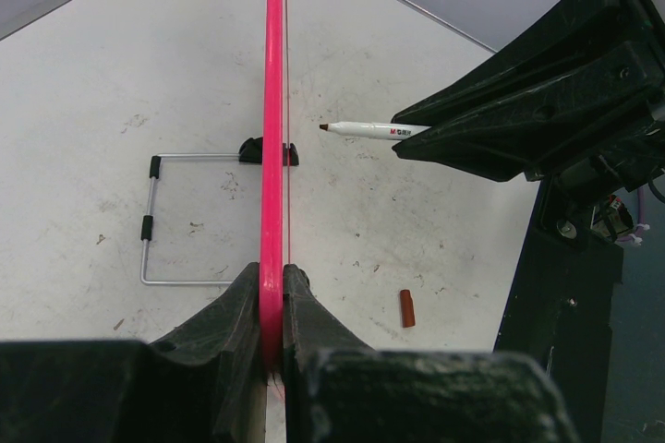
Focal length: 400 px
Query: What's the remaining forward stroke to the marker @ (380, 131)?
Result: Estimated 11.1cm.
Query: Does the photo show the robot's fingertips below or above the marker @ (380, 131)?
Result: The robot's fingertips appear below the marker @ (380, 131) in the photo.
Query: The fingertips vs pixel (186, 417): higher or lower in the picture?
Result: In the picture, the fingertips appear higher than pixel (186, 417).
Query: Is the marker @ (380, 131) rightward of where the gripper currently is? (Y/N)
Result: Y
